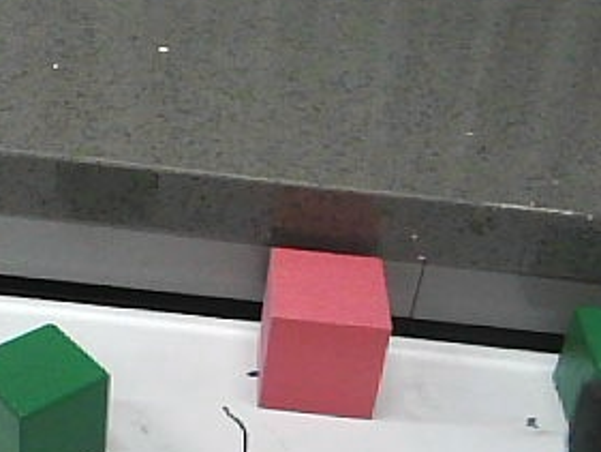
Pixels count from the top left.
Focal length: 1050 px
Operator: Depth order question: does the spot at pixel 542,268 come after the spot at pixel 520,48 going away from the camera? (Y/N)
Robot: N
Operator: what depth is the spot at pixel 253,61 at
Reply in plain English.
Robot: The depth of the spot at pixel 253,61 is 676 mm.
Operator: In this picture, how far from the camera is the spot at pixel 88,343? Reply in plain English.
Robot: The photo places the spot at pixel 88,343 at a depth of 567 mm.
Operator: camera to the spot at pixel 373,31 distance pls
Reply in plain English.
Robot: The photo places the spot at pixel 373,31 at a depth of 744 mm.
Operator: How far is the spot at pixel 324,153 from me, looking through this camera? Reply in plain English.
Robot: The z-distance from the camera to the spot at pixel 324,153 is 584 mm.
